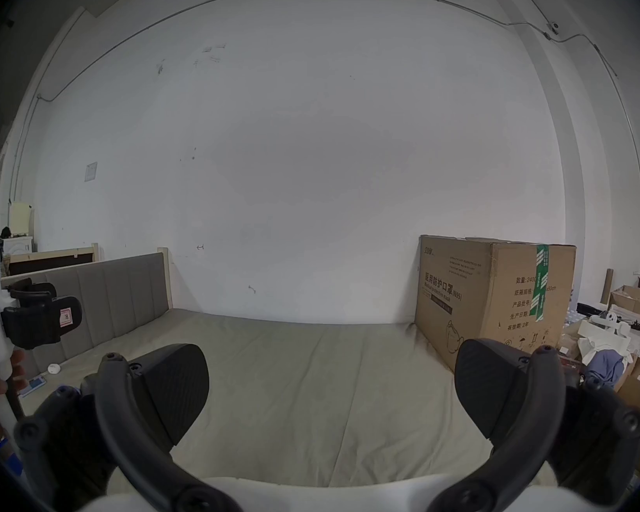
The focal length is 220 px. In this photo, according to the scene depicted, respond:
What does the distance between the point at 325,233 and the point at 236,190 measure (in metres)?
0.551

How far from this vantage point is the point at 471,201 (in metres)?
1.064

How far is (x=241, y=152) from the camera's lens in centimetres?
111.6

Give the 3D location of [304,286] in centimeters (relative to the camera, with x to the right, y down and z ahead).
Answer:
(-8.3, 16.5, 118.5)

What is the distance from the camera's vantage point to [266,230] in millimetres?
1162

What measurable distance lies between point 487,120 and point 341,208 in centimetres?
116.1

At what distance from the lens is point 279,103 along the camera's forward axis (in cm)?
106.9

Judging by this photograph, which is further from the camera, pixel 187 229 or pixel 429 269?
pixel 187 229

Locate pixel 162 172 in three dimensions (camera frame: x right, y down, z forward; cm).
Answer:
(-103.9, -52.2, 115.3)

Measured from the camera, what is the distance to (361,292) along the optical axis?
3.847ft

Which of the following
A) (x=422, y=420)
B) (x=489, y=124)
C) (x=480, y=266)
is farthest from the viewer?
(x=489, y=124)

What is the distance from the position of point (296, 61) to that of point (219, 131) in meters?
0.660

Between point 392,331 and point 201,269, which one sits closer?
point 392,331

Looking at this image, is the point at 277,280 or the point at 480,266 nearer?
the point at 480,266

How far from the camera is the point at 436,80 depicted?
3.179 feet

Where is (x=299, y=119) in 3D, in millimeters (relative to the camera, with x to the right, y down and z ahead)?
(-121, -757, 1076)

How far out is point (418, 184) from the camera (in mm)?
1079

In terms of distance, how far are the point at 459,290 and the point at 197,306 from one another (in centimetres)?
139.7

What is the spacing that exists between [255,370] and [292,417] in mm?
265

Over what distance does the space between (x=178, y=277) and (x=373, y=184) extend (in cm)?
129.4

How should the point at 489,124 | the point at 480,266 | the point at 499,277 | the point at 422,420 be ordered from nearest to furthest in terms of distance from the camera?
1. the point at 422,420
2. the point at 499,277
3. the point at 480,266
4. the point at 489,124

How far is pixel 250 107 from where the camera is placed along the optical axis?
1.079 meters

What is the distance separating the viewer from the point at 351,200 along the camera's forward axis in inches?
43.98
